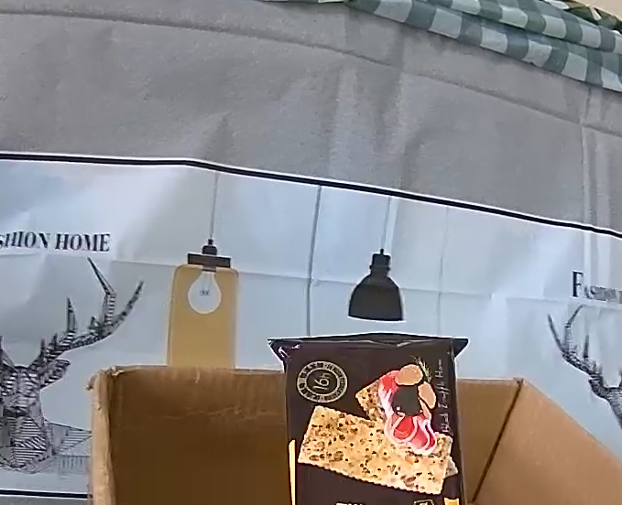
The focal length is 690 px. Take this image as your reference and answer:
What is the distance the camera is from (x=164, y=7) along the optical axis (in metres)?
0.571

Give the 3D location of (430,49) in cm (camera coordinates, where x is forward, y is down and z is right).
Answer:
(66.7, -20.9, 11.5)

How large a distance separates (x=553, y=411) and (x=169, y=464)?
241 mm

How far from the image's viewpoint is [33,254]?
52.8cm

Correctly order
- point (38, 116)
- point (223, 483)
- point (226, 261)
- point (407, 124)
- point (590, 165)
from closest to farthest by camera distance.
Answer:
1. point (223, 483)
2. point (38, 116)
3. point (226, 261)
4. point (407, 124)
5. point (590, 165)

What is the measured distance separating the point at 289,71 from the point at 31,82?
230 millimetres

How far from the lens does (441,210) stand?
2.212 ft

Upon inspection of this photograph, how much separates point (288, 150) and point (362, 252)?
120 mm

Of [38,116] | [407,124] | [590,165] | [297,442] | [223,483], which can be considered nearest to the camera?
[297,442]

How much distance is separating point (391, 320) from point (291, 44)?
0.920 feet

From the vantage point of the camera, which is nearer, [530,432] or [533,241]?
[530,432]

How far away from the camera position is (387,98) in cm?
65.1

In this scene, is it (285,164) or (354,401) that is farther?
(285,164)

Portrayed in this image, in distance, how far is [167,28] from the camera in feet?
1.884

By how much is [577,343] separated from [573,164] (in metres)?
0.207

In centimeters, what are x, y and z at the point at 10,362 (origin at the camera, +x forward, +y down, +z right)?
(51.4, 8.0, -24.7)

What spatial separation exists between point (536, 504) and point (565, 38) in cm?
53.9

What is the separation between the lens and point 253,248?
610mm

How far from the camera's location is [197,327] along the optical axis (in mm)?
584

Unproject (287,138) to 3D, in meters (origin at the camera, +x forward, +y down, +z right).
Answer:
(0.620, -0.105, -0.023)

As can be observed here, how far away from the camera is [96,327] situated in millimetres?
546

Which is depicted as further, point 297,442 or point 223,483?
point 223,483

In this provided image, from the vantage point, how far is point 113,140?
1.859ft
